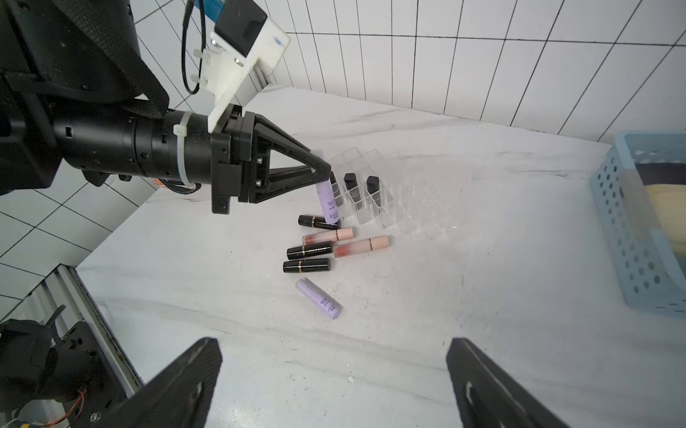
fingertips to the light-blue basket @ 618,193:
44 centimeters.
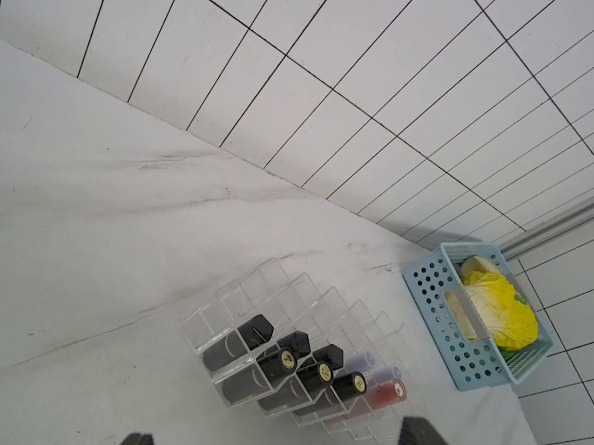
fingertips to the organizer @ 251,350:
19 centimeters.
